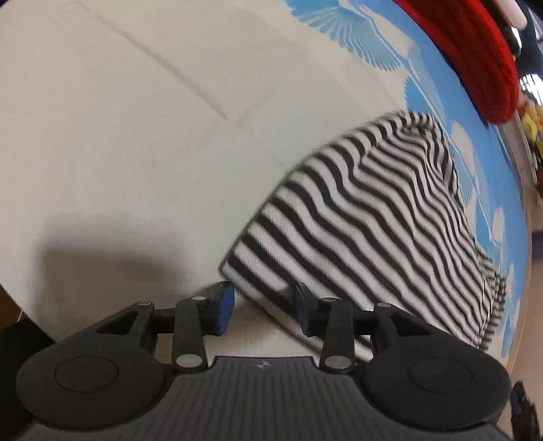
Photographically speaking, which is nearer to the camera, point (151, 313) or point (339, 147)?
point (151, 313)

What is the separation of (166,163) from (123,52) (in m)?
0.111

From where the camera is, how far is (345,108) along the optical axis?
231 mm

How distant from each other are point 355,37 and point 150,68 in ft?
0.948

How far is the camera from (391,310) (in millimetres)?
88

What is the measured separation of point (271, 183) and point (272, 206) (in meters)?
0.022

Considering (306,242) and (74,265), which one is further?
(306,242)

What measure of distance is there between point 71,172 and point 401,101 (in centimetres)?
39.0

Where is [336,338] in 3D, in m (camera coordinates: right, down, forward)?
(0.022, 0.035, 0.071)

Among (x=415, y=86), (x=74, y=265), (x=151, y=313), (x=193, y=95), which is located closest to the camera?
(x=151, y=313)

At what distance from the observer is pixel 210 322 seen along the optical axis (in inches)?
3.59

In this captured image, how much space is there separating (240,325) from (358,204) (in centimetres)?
12.5

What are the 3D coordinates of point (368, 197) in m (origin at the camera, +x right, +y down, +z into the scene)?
(0.083, -0.024, 0.191)

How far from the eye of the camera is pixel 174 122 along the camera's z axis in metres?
0.157

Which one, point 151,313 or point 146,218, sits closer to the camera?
point 151,313

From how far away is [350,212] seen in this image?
7.16 inches

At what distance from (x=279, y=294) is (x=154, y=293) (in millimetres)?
81

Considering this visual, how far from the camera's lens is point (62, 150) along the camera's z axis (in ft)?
0.394

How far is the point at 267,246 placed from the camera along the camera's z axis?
0.541ft

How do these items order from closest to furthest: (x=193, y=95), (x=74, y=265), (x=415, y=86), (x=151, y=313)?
(x=151, y=313) → (x=74, y=265) → (x=193, y=95) → (x=415, y=86)

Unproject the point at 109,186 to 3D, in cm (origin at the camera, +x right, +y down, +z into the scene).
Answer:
(-9.9, -2.6, 13.5)

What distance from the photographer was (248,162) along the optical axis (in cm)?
17.8

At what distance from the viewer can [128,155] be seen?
14.2 cm
